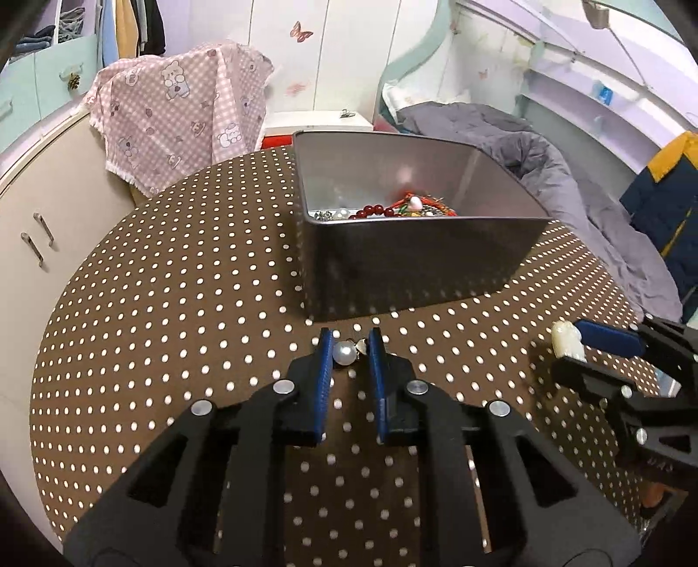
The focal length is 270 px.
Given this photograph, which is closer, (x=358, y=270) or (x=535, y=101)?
(x=358, y=270)

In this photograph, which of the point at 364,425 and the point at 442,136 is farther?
the point at 442,136

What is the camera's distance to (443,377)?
5.01 inches

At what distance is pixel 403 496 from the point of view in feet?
0.28

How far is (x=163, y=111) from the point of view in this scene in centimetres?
57.7

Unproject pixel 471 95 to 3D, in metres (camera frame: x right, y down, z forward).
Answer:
(0.829, -1.199, 1.429)

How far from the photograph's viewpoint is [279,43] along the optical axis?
3.314 ft

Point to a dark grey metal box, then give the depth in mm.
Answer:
(415, 262), 121 mm

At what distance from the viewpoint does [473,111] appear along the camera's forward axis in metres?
1.19

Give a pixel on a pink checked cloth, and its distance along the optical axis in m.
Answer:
(183, 114), 0.606 m

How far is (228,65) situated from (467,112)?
3.910 feet

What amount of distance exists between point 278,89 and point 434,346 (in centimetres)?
156.5

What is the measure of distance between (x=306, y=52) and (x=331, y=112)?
403mm

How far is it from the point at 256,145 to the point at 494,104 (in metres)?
1.67

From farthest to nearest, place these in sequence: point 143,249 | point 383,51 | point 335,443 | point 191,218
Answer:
point 383,51, point 191,218, point 143,249, point 335,443

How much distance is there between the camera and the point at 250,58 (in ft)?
2.66

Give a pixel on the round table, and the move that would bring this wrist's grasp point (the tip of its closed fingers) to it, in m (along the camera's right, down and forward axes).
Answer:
[175, 305], offset (-0.103, -0.014, 0.003)

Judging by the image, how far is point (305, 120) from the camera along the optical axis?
122.6cm

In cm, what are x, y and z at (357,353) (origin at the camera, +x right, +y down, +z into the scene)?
(0.3, 4.1, 12.8)

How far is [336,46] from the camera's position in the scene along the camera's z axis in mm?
1093

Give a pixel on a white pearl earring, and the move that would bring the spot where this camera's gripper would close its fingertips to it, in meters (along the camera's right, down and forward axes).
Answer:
(343, 352), offset (-0.003, 0.004, -0.008)

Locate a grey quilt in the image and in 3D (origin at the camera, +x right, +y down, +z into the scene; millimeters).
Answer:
(567, 183), at (710, -281, 634)
